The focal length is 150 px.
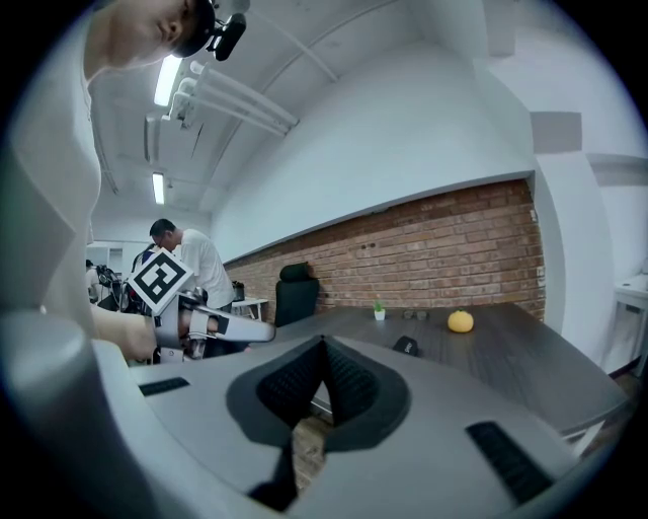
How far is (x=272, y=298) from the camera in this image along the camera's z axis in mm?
1816

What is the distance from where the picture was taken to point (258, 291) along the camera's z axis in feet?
6.739

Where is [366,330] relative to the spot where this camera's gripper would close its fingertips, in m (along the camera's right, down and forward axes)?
(0.187, 0.270, 0.539)

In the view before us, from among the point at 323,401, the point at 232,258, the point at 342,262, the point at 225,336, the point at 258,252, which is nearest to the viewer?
the point at 225,336

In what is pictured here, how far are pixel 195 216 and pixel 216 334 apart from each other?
505.7 centimetres

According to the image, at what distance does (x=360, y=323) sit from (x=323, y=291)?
23.72 inches

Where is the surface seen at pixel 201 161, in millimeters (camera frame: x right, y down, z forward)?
(-2341, -1853, 2092)

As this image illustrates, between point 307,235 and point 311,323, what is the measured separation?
862mm

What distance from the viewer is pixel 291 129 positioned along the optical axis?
1494mm

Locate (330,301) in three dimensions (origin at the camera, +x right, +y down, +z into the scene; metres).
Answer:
(0.035, 0.349, 1.254)

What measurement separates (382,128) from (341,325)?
4.287 ft

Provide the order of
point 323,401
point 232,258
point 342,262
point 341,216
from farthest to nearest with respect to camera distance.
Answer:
point 232,258 → point 342,262 → point 341,216 → point 323,401

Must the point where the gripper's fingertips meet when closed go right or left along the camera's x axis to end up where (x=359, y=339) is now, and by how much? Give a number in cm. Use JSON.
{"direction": "right", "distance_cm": 14.4}

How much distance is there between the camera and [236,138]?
1811 millimetres

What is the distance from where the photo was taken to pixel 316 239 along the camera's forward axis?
136.7cm

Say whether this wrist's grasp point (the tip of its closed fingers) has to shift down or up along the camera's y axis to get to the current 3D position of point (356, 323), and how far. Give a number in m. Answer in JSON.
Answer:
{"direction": "down", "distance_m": 0.281}

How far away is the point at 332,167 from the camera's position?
3.602 ft

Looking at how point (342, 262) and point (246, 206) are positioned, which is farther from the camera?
point (246, 206)

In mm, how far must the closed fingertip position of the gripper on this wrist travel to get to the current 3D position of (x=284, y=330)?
739

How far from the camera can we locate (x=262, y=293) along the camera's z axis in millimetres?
1979

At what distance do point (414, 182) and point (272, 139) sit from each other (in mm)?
2054

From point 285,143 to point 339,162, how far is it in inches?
40.24

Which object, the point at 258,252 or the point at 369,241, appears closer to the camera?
the point at 369,241

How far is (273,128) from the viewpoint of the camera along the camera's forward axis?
147.9 cm

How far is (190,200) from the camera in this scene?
9.859 ft

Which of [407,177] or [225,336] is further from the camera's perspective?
[407,177]

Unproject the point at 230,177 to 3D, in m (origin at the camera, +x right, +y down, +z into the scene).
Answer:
(-2.010, -1.721, 2.654)
